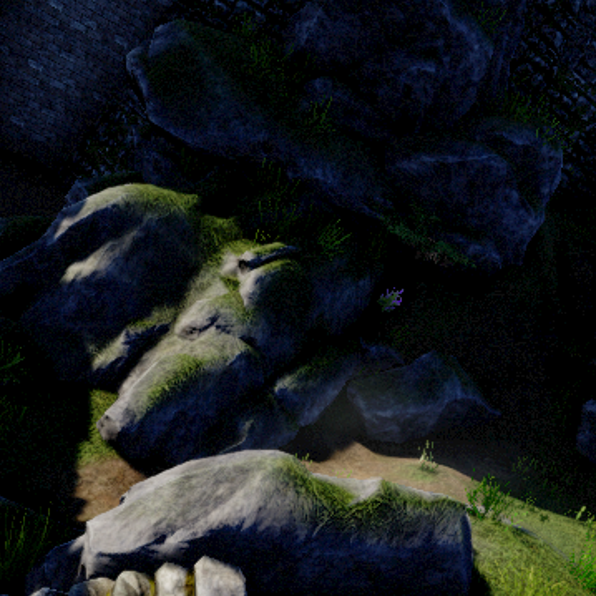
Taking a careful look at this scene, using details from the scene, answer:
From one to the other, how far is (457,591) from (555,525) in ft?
13.8

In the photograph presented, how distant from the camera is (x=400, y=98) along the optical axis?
1175 cm

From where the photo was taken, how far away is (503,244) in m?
12.8

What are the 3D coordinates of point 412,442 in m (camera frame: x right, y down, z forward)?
(2.36, 2.98, 10.59)

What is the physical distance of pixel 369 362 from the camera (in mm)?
10726

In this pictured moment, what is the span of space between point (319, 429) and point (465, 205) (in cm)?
615

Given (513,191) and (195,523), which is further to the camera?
(513,191)

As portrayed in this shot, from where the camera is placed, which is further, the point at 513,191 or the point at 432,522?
the point at 513,191

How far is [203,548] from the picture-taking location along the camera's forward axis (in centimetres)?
445

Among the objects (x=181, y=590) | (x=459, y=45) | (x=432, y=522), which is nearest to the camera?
(x=181, y=590)

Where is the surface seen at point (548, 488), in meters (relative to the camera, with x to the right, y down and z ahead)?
(4.98, 3.81, 10.07)

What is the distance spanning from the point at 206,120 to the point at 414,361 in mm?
6170

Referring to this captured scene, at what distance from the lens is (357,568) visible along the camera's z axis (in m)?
4.93

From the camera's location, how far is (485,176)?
11.9 metres

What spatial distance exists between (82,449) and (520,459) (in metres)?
8.49

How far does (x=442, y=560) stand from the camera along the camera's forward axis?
5209 mm

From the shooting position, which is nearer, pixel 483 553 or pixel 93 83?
pixel 483 553

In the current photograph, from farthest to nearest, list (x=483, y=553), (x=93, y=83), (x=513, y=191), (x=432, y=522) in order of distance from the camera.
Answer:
1. (x=93, y=83)
2. (x=513, y=191)
3. (x=483, y=553)
4. (x=432, y=522)

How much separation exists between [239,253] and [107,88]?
7582mm

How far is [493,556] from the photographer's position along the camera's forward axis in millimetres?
6219

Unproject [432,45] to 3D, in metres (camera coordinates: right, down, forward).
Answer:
(2.89, -5.30, 11.46)

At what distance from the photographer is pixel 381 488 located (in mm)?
4962

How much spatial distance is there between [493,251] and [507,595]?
8275 millimetres
